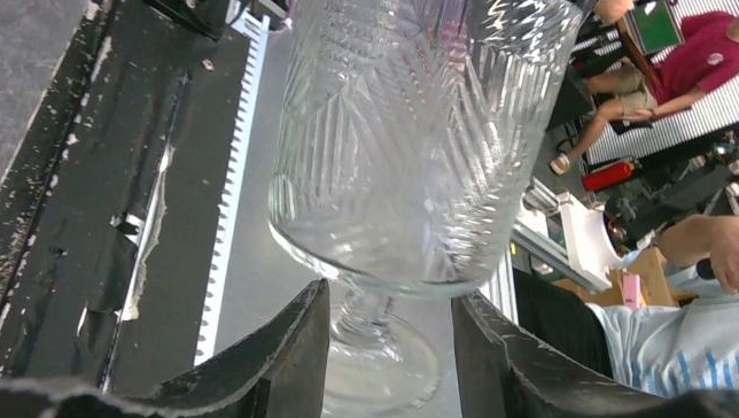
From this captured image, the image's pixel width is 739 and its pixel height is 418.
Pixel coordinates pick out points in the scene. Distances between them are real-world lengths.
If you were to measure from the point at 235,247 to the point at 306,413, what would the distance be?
0.311 meters

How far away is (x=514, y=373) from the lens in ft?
0.252

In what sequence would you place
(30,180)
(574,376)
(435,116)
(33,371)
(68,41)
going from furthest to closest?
(68,41), (30,180), (33,371), (435,116), (574,376)

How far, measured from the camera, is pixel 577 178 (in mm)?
4048

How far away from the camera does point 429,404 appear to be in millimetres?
505

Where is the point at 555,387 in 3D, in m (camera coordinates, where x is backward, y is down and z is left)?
(-0.068, 0.025, -0.027)

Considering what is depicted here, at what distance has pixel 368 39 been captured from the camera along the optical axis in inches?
4.07

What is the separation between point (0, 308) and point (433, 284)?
10.79 inches

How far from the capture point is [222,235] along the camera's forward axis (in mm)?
396

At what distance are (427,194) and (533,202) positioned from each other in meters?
0.810

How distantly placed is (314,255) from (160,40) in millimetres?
368

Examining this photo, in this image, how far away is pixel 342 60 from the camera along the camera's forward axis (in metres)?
0.107

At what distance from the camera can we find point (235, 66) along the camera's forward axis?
46.8 centimetres

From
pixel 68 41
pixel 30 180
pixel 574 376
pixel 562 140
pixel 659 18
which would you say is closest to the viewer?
pixel 574 376

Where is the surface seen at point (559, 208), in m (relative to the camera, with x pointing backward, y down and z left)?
(-0.912, -0.001, -0.356)

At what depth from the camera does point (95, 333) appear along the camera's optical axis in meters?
0.309

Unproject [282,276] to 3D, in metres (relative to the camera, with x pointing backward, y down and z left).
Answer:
(-0.428, 0.058, 0.073)

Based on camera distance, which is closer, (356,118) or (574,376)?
(574,376)

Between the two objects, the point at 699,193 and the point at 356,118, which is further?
the point at 699,193

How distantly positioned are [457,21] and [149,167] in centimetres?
32.8

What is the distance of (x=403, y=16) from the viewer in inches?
3.94

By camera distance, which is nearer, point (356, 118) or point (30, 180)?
point (356, 118)

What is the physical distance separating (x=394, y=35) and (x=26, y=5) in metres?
0.358
